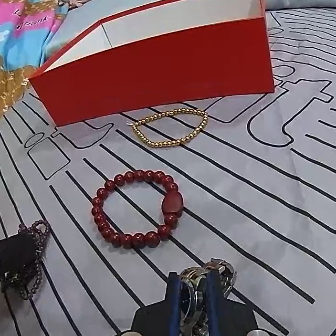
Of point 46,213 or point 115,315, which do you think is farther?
point 46,213

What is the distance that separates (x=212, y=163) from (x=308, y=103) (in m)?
0.093

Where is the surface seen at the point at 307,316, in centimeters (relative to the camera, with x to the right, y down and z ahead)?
(6.0, 6.3, 10.5)

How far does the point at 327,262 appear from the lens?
120mm

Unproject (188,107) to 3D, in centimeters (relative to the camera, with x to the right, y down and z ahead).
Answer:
(1.7, -5.2, 24.8)

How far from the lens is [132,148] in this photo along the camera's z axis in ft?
0.761

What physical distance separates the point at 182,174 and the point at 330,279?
114mm

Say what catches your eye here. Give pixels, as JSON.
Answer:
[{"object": "silver watch", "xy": [201, 273]}, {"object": "gold bead bracelet", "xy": [169, 128]}, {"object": "red bead bracelet", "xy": [137, 214]}]

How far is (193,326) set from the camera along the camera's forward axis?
115mm

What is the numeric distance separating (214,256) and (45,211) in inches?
5.52

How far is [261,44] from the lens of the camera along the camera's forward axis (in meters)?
0.201

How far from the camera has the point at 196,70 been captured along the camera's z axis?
0.231 metres

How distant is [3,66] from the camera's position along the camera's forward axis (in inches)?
20.37

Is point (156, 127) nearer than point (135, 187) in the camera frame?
No

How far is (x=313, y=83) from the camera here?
0.225 meters

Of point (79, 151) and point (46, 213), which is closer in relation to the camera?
point (46, 213)

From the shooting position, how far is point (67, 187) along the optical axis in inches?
8.90

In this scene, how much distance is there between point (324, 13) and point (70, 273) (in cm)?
45.2
